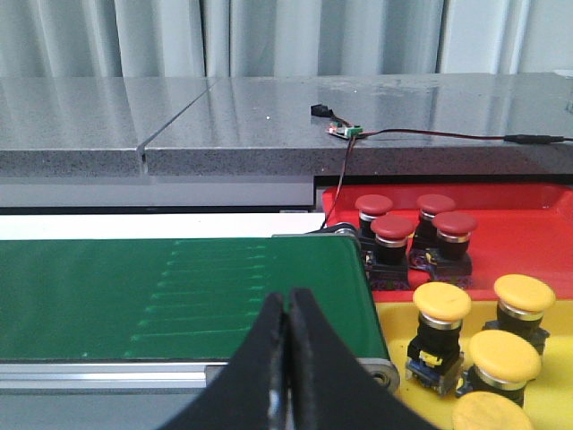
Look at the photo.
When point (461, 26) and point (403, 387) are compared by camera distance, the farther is point (461, 26).
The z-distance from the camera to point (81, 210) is 61.5 cm.
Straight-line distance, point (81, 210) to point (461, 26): 98.2 cm.
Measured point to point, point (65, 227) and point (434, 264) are 45.4 cm apart.
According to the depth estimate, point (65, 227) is 57.6 cm from the camera.
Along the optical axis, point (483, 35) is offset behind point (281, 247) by 73.0 cm.
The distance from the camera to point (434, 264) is 41.2 cm.
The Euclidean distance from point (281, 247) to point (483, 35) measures 99.6 cm.
